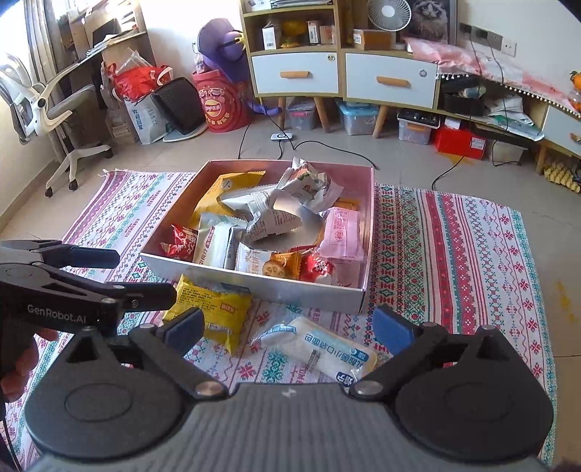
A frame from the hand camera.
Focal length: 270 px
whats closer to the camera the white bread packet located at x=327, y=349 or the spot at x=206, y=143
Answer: the white bread packet located at x=327, y=349
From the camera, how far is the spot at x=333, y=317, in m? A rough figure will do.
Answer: around 0.26 metres
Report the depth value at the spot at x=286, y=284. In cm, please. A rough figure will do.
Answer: around 24 centimetres
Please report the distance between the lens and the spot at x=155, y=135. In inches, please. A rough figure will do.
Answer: around 54 inches
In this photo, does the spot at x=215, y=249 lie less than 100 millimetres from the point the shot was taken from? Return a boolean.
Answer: false
